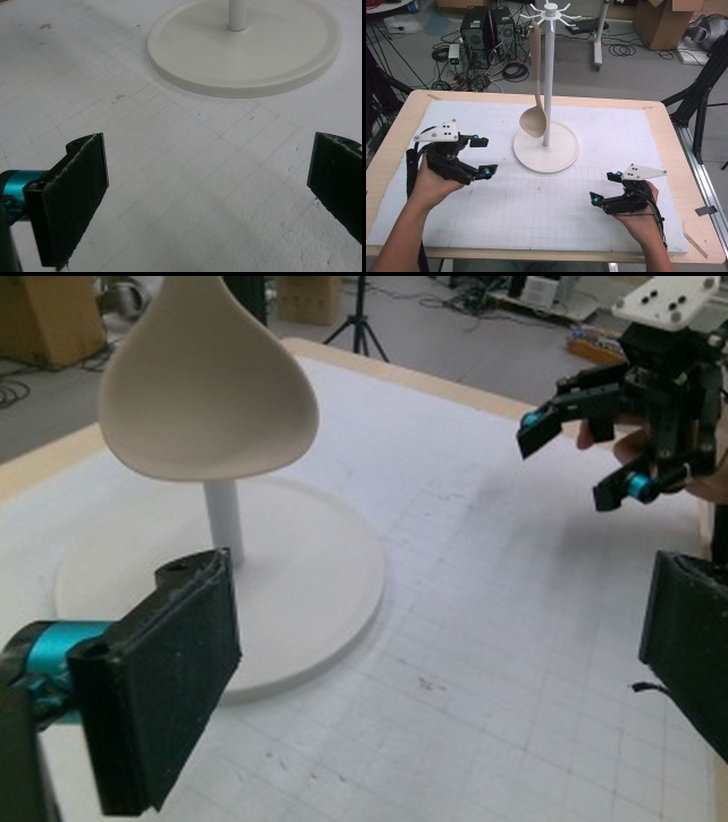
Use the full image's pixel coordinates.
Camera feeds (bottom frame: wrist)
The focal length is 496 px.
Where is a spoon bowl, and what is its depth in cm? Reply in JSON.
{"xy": [204, 389], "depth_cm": 19.1}
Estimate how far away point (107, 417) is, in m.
0.189
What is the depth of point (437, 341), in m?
2.577
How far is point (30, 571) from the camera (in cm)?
31.9
